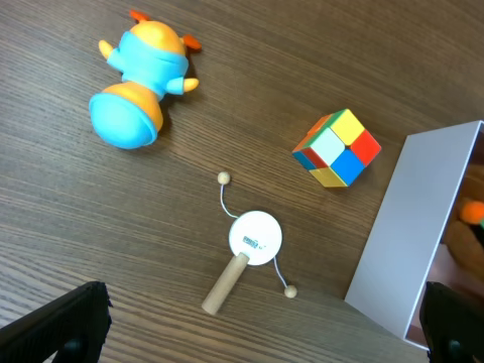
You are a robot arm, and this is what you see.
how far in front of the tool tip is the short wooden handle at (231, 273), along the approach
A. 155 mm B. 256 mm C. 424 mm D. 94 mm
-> A.
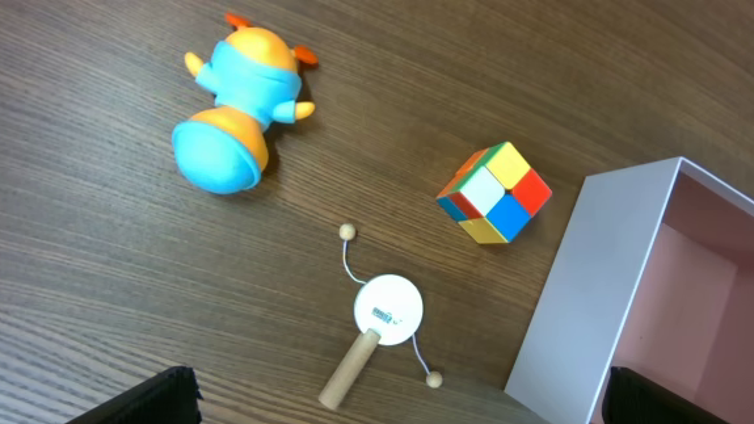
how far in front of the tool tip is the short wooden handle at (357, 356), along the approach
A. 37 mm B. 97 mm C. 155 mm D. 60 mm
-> C.
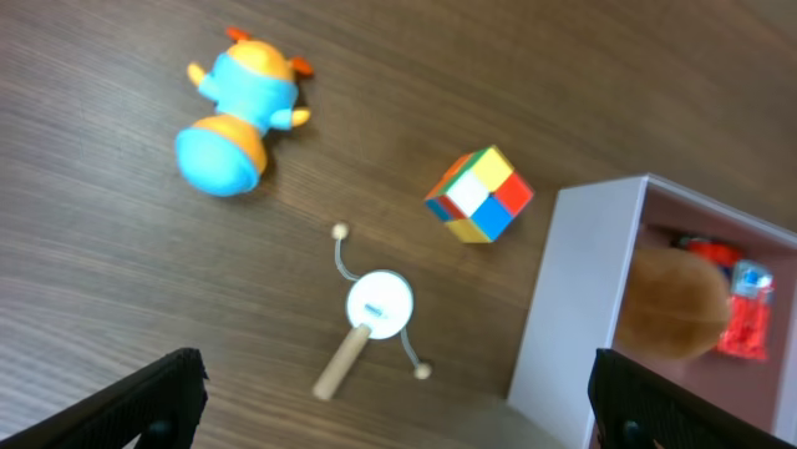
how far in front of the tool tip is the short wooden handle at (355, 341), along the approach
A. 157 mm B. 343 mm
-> A.
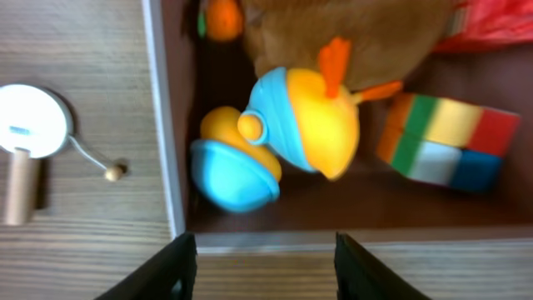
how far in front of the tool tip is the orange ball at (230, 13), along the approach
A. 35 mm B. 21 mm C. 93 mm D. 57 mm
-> C.
